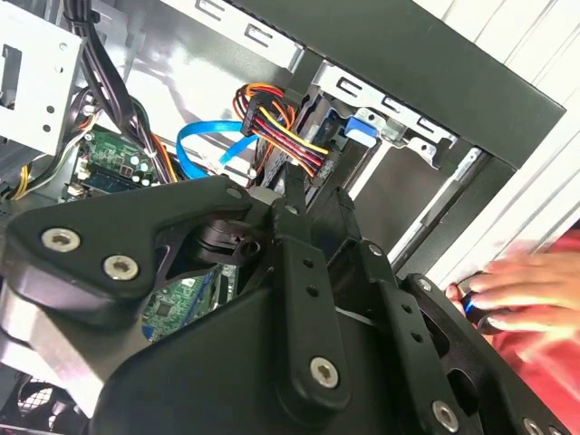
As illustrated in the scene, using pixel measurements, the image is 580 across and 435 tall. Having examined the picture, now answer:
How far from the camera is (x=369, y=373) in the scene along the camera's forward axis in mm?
79

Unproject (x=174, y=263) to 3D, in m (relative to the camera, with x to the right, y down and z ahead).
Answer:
(-0.032, 0.014, 0.101)

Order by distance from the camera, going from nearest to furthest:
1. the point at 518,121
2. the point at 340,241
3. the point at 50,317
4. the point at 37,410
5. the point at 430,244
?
1. the point at 50,317
2. the point at 340,241
3. the point at 518,121
4. the point at 430,244
5. the point at 37,410

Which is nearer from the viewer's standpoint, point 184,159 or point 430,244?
point 184,159

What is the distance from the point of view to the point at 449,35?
156 mm

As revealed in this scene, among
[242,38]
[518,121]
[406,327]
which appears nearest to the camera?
[406,327]

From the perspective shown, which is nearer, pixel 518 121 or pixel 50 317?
pixel 50 317

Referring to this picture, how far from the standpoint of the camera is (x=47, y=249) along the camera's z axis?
6.6 centimetres

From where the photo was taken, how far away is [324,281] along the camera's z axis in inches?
3.53

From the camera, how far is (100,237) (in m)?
0.073

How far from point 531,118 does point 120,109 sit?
0.227 metres

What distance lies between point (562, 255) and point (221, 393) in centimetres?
51.0

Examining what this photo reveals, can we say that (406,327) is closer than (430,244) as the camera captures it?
Yes

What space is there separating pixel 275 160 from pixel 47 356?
0.206 metres

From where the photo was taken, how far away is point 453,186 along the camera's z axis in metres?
0.201

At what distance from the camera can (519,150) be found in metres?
0.186

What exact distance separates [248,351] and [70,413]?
14.77 inches

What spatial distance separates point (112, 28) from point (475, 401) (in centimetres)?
28.7

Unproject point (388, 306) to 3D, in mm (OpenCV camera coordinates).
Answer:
(26, 24, 94)

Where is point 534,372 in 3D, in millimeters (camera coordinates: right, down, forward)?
(409, 262, 591)

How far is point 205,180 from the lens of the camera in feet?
0.372

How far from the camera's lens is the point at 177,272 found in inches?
3.94

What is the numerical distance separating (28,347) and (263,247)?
0.216 ft
